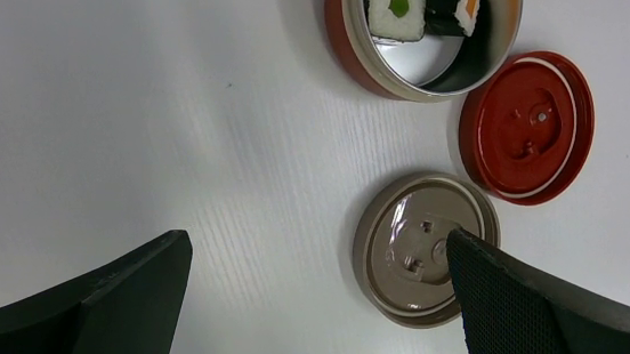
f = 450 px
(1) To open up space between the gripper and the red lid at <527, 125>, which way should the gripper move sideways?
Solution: Left
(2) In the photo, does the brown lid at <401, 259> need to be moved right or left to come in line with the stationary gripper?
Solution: Left
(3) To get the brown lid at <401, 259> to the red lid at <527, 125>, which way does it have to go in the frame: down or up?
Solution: Up
